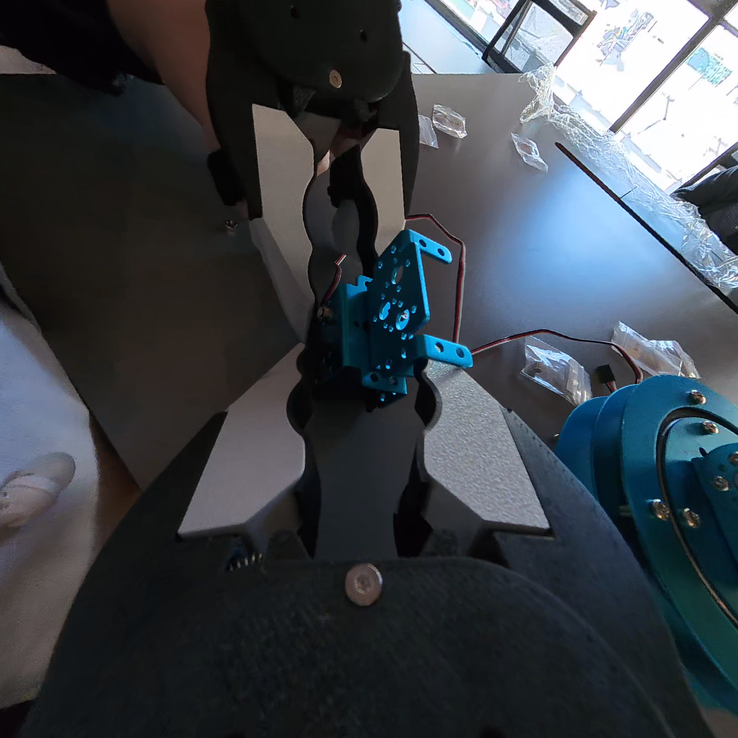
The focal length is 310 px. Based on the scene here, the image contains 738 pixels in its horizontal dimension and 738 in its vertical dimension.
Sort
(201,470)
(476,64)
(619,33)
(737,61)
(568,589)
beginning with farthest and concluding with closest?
(619,33), (737,61), (476,64), (201,470), (568,589)

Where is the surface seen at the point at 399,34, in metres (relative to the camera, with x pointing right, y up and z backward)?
(0.014, 0.149, -0.138)

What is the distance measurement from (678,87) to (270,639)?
148.96 inches

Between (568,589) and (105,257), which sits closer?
(568,589)

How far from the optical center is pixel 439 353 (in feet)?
0.351

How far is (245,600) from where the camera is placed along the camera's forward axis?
0.048m

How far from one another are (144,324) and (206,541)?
13.1cm

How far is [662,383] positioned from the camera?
0.450 feet

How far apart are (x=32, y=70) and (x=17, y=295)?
177 mm

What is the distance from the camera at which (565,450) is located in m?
0.136

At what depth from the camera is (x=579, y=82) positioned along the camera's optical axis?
2585 millimetres

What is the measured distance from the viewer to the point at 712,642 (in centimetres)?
8.9

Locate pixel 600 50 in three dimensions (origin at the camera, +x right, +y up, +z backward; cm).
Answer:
(180.9, 248.6, -241.4)

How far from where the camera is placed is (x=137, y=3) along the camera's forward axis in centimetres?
14.8

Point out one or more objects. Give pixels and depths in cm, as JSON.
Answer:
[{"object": "dark table", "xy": [539, 247], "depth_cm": 30.1}]

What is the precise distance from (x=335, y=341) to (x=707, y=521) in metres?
0.151

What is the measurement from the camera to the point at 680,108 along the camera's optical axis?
2.286 metres

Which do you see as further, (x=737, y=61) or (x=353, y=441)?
(x=737, y=61)
